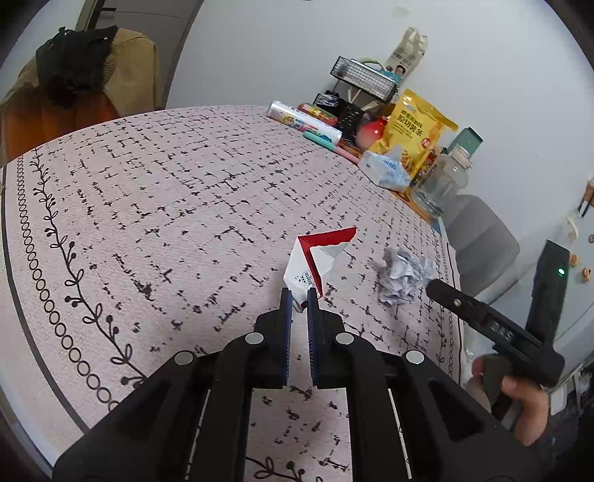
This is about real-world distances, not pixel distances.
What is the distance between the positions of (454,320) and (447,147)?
0.81m

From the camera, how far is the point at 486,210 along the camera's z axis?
733 millimetres

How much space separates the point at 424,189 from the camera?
58.1cm

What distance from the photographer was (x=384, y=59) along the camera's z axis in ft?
2.38

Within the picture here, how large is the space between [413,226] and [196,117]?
0.51 meters

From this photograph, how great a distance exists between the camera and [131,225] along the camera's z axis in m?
0.17

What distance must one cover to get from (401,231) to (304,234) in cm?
23.7

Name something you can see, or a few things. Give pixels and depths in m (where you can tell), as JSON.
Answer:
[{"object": "patterned tablecloth", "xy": [167, 208], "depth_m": 0.200}, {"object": "wire rack", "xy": [366, 80]}, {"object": "torn red-and-white wrapper", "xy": [316, 260], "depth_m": 0.157}, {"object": "crumpled grey paper ball", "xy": [403, 276], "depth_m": 0.229}]

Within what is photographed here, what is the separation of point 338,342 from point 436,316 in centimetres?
29.3

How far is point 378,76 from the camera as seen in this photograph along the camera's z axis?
67.5cm

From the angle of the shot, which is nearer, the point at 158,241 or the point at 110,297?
the point at 110,297

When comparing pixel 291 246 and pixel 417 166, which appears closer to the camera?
pixel 291 246

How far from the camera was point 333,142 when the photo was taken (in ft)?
1.83

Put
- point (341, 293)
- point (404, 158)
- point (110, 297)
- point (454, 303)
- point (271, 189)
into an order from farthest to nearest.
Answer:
1. point (404, 158)
2. point (271, 189)
3. point (341, 293)
4. point (454, 303)
5. point (110, 297)

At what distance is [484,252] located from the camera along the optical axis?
25.54 inches

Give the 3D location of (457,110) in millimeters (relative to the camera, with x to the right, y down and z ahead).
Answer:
(692, -546, 683)

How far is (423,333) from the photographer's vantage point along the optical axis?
0.24 m

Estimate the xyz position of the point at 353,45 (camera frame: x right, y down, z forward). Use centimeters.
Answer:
(26.2, -89.0, 74.8)
